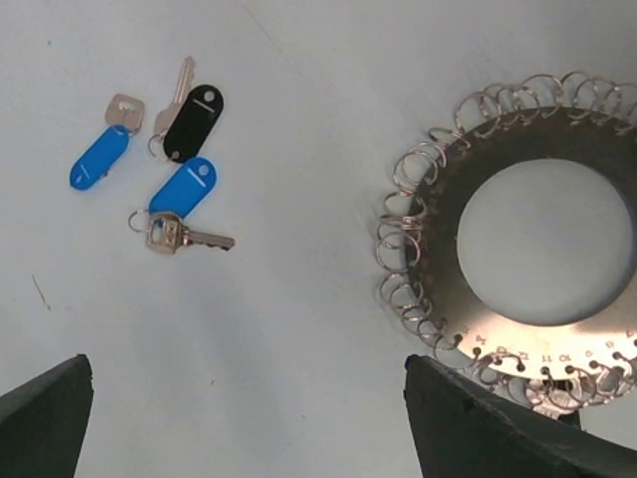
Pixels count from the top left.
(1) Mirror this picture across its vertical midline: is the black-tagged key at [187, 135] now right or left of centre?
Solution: Right
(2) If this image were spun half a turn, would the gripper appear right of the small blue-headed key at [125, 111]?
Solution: No
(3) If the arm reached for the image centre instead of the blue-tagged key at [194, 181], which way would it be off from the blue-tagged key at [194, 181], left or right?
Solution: Right
